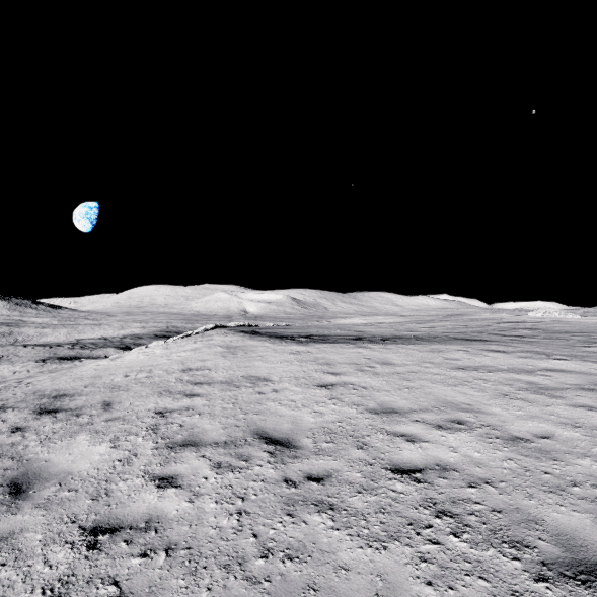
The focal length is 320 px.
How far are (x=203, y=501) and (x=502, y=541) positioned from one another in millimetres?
3592

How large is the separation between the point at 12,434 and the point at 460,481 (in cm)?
972

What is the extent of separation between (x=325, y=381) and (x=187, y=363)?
21.2ft

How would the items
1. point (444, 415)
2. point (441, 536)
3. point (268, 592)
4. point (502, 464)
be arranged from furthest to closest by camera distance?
point (444, 415), point (502, 464), point (441, 536), point (268, 592)

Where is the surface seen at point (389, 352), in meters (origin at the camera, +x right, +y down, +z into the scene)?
(3.42, 2.09, 12.13)

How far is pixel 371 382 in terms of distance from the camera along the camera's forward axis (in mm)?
8894

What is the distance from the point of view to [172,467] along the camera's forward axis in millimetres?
5293

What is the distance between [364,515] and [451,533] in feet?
3.16

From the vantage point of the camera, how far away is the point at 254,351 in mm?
13691

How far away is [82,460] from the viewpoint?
5.94 meters

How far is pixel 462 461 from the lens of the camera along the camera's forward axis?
4995 mm

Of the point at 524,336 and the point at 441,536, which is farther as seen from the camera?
the point at 524,336

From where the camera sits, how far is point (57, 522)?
416 cm

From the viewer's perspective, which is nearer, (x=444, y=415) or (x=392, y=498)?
(x=392, y=498)

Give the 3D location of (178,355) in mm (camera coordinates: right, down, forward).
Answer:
(-5593, 2749, 15153)

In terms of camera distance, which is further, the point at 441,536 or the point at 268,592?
the point at 441,536

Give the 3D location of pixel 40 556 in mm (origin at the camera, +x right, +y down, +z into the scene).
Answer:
(-2860, 2882, 3555)

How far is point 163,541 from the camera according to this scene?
3660 millimetres

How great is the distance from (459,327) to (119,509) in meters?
21.5

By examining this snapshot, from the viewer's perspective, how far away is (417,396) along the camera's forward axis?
304 inches

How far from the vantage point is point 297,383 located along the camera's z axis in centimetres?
924

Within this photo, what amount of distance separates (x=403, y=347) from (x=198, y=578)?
11.0 meters

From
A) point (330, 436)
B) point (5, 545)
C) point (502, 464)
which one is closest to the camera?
point (5, 545)
